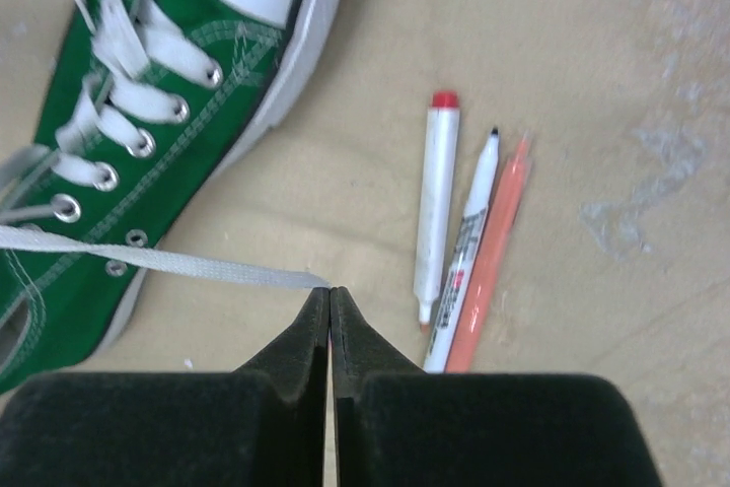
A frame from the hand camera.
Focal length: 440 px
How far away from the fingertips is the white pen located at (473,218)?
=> 8.1 centimetres
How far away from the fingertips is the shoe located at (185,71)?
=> 9.0 centimetres
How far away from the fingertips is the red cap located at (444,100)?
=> 9.4 centimetres
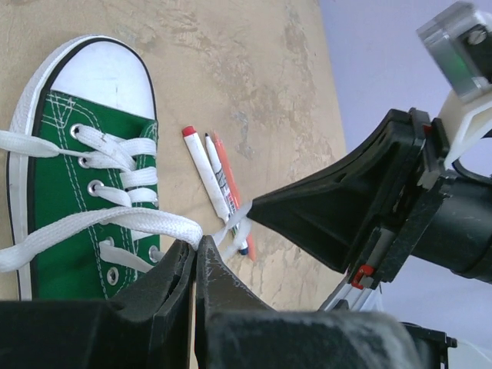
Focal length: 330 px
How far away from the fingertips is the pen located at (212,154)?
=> 18.5 centimetres
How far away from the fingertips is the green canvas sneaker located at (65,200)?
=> 8.1 centimetres
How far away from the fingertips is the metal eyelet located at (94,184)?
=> 7.5 centimetres
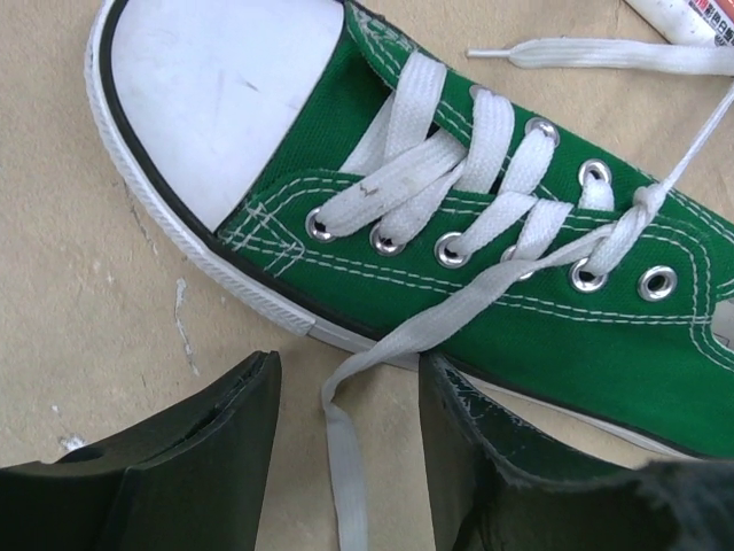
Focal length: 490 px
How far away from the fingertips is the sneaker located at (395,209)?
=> 5.2 centimetres
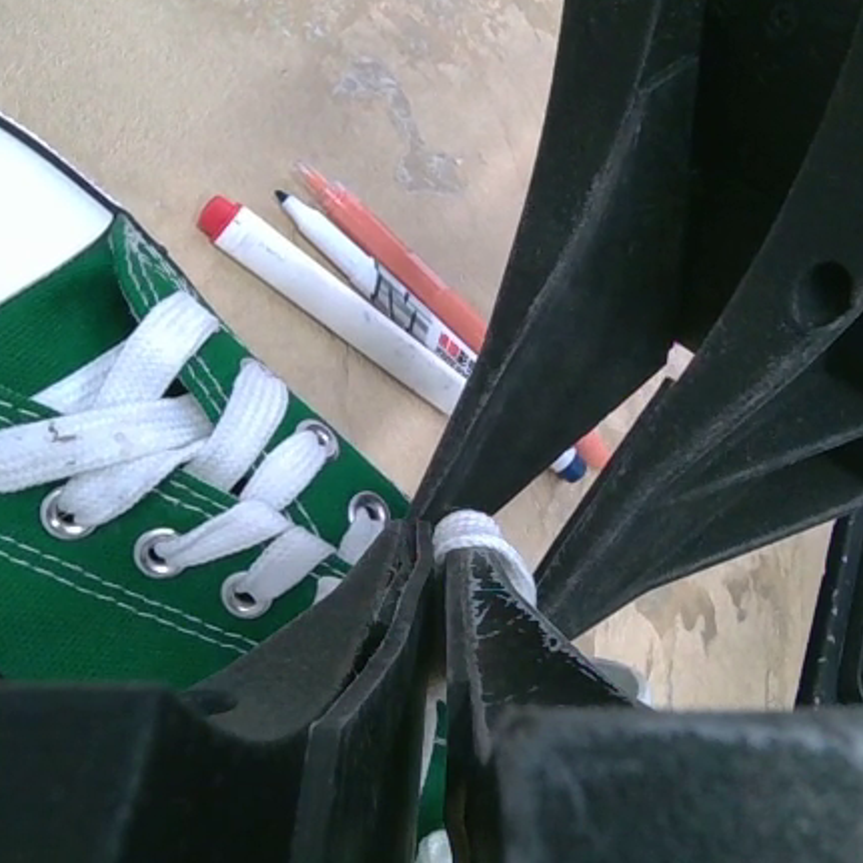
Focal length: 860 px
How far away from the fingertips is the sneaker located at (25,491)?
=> 7.0 centimetres
